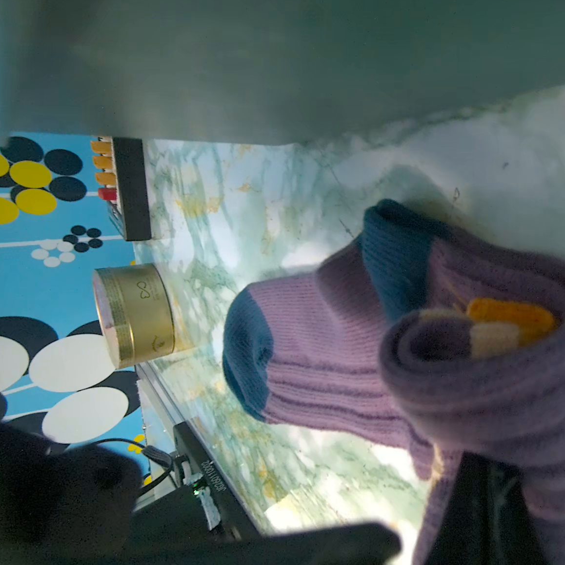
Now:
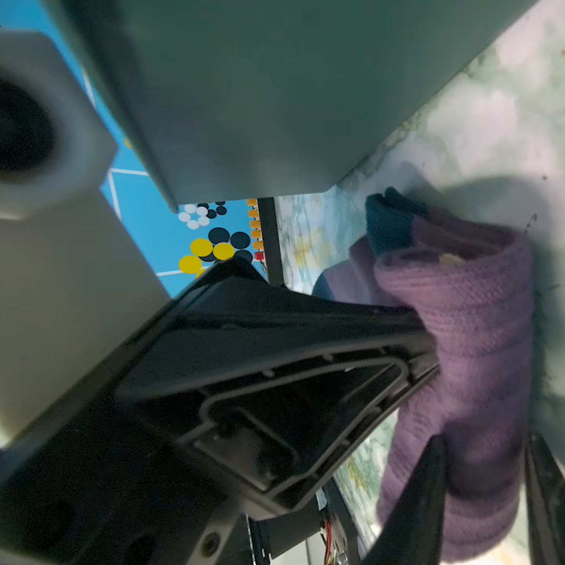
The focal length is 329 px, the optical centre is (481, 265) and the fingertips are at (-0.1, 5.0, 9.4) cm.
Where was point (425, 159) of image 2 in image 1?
[512, 159]
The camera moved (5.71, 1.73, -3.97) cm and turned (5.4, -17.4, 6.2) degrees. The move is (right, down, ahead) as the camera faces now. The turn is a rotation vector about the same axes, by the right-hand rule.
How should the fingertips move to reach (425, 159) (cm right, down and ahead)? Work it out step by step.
Same point in image 1: (512, 159)
Lens distortion: small
Without the rotation = (512, 159) rotated by (-5.4, 17.4, -6.2) degrees = (606, 178)
Parallax in x = 606 − 425 = 181 px
Pixels from centre = 606 − 481 = 125 px
Depth = (focal length × move right − pixels from centre × move ahead) / parallax = (329 × 5.71 − 125 × (-3.97)) / 181 = (1878.59 − (-496.25)) / 181 = 2374.84 / 181 = 13.1 cm
Right of the camera ≈ -2.2 cm
Down from the camera ≈ -4.0 cm
Offset = (right, down, depth) − fingertips = (-2.2, -4.0, 13.1) − (-0.1, 5.0, 9.4) = (-2.1, -9.0, 3.7) cm
If I closed now, would that point be between the fingertips? no
